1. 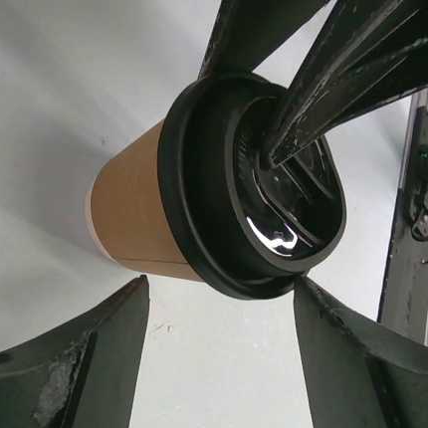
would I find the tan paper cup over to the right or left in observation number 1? left
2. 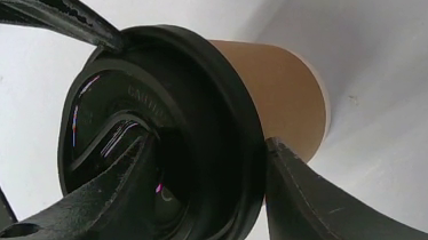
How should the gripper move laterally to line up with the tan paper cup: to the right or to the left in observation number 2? right
